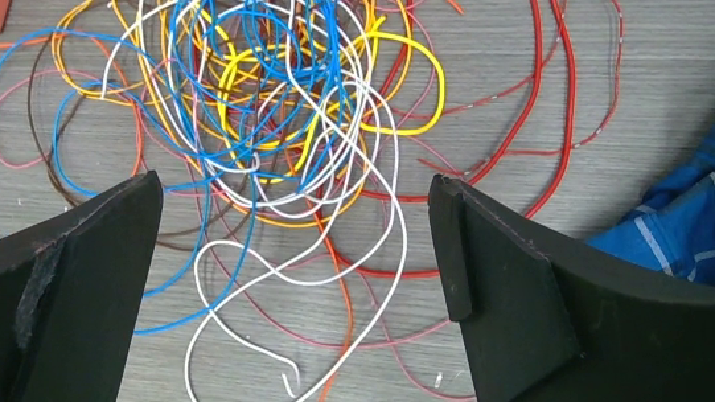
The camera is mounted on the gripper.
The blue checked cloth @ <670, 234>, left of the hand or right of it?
From what I can see, right.

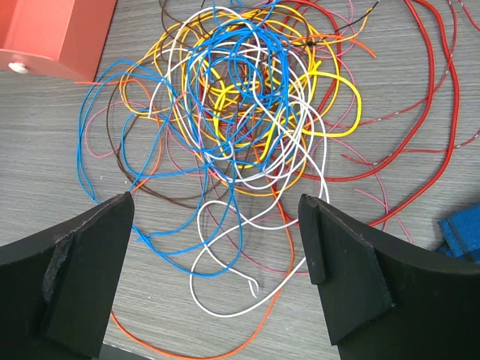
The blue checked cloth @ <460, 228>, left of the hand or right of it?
From what I can see, right.

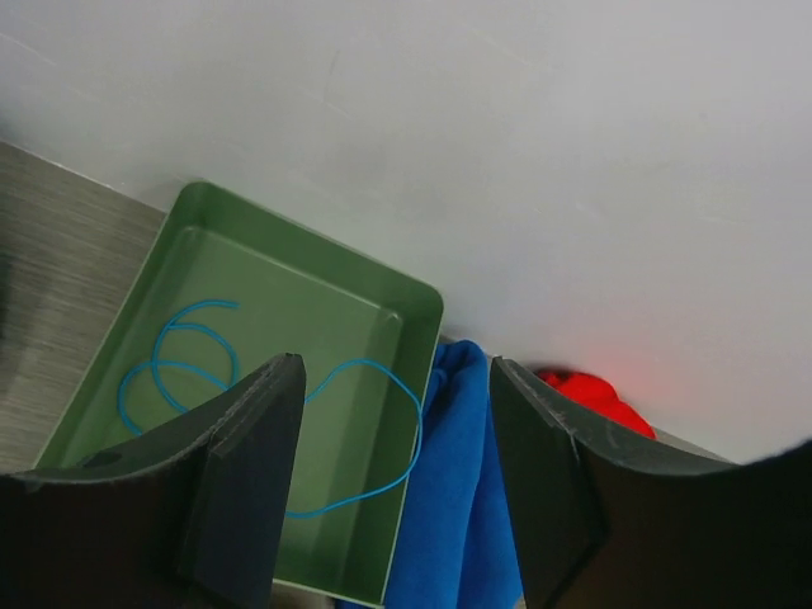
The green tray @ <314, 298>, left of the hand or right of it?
From what I can see, left.

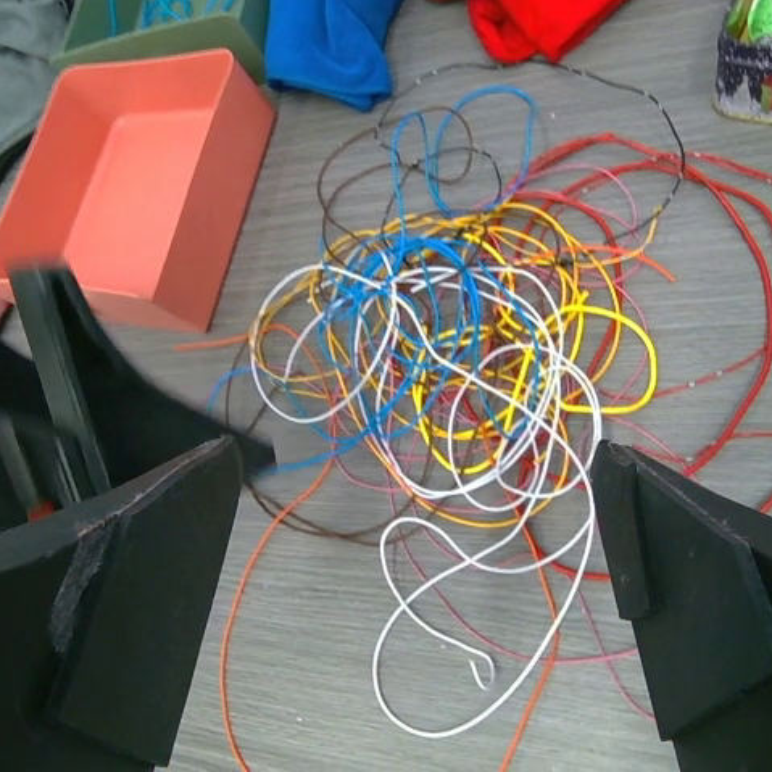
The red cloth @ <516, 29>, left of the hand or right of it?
From what I can see, right.

